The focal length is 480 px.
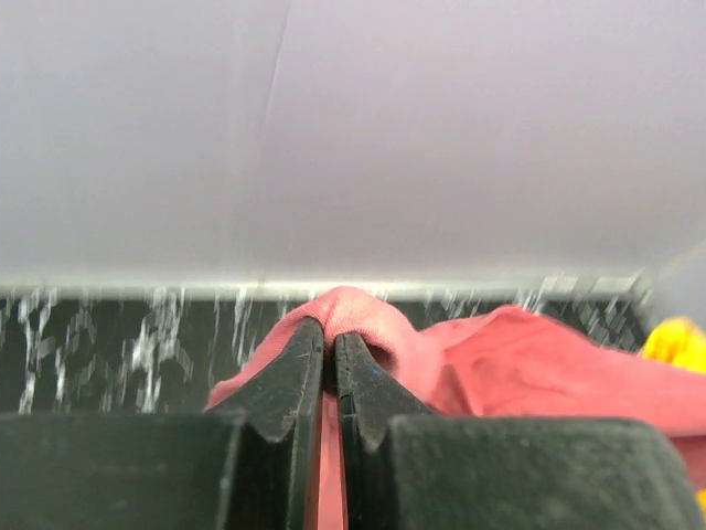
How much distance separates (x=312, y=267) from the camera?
72.8 cm

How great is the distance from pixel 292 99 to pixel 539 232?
463 mm

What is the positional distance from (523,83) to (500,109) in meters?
0.036

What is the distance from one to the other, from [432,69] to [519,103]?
0.385 feet

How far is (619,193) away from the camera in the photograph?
0.699 metres

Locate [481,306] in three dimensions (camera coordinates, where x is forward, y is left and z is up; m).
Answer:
(0.815, -0.217, -0.070)

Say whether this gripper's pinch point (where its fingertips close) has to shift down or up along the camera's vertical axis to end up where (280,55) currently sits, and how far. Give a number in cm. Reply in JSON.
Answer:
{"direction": "up", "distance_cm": 21.0}

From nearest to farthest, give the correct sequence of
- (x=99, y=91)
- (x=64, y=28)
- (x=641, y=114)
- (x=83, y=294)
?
(x=64, y=28) < (x=99, y=91) < (x=641, y=114) < (x=83, y=294)

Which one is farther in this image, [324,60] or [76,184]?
[76,184]

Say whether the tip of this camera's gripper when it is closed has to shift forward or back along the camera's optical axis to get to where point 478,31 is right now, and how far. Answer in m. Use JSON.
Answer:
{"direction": "forward", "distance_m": 0.295}

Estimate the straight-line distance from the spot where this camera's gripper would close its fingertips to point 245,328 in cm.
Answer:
55.6

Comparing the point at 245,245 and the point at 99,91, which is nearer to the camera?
the point at 99,91

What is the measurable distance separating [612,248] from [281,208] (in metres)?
0.587

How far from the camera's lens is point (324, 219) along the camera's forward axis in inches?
25.10

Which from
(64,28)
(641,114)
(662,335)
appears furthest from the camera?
(662,335)

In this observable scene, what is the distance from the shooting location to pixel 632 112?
564 millimetres

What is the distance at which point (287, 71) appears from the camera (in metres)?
0.447

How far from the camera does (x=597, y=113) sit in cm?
55.7

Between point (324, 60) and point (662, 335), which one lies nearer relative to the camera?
point (324, 60)

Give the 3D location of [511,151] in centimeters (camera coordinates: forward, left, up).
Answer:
(59.0, -19.3, 13.8)

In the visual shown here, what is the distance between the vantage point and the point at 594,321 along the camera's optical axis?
863mm

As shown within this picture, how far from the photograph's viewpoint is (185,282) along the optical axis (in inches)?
27.12

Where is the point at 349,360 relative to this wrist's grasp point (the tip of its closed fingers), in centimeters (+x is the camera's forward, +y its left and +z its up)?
(-4.4, -0.7, -0.2)

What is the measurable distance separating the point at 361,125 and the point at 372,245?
0.747 ft

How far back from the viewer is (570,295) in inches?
34.86

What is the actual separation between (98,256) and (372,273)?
399 millimetres

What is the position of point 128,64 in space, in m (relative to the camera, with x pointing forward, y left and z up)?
(0.412, 0.198, 0.177)
